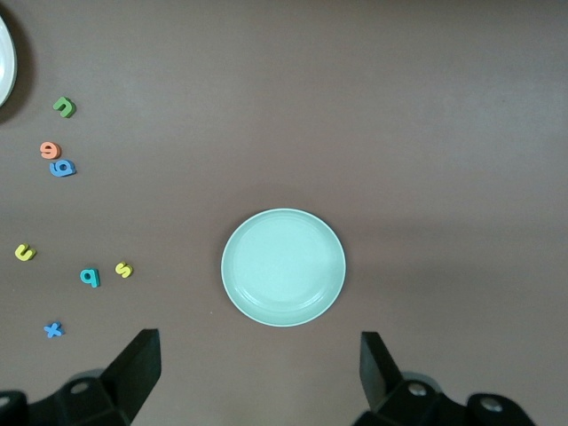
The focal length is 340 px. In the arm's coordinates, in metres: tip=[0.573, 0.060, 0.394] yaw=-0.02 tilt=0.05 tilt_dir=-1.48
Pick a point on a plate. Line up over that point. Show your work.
Plate: pixel (282, 264)
Where the gripper would land: (275, 213)
Offset right in the picture ≈ 0.010 m
Offset up in the picture ≈ -0.086 m
Picture right, in the arm's axes = (cos(yaw), sin(yaw)) = (cos(-0.02), sin(-0.02)) = (1.000, -0.020)
Picture up, in the arm's axes = (-sin(yaw), cos(yaw)) = (0.020, 1.000)
Move = offset right * picture right + offset up * picture up = 0.010 * (1.000, -0.020) + (-0.086) * (0.020, 1.000) = (0.008, -0.086) m
Target = tip + move = (0.573, 0.060) + (0.008, -0.086) = (0.581, -0.026) m
Length of the move = sqrt(0.008^2 + (-0.086)^2) = 0.086 m
Lined up before moving (within 0.02 m)? 0.086 >= 0.02, so no
